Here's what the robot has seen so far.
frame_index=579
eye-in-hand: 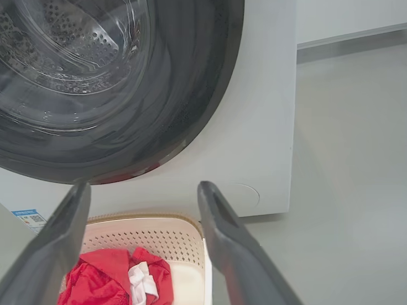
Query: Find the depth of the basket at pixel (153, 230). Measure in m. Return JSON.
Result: {"result_m": 0.485}
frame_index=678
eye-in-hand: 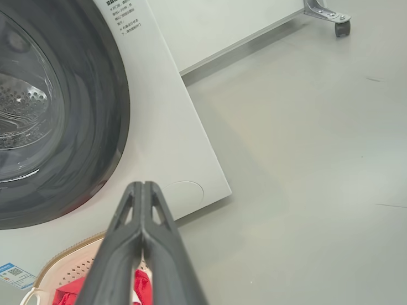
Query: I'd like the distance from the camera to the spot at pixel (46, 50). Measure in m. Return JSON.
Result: {"result_m": 0.359}
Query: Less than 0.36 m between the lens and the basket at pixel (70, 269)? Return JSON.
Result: {"result": false}
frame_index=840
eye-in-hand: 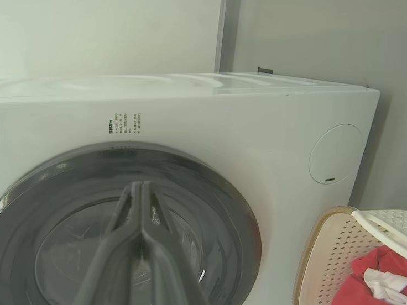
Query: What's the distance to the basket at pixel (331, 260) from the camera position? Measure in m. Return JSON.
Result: {"result_m": 0.512}
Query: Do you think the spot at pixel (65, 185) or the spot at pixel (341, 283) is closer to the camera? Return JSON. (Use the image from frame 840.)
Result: {"result": "spot at pixel (65, 185)"}
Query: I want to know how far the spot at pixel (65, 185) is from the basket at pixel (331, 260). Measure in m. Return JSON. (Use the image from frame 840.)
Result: {"result_m": 0.475}
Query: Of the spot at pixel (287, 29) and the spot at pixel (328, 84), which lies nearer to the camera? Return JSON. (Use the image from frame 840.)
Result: {"result": "spot at pixel (328, 84)"}
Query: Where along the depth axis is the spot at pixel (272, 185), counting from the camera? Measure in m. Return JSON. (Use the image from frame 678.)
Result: {"result_m": 0.659}
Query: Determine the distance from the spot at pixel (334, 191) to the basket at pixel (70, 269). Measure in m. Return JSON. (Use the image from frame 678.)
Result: {"result_m": 0.564}
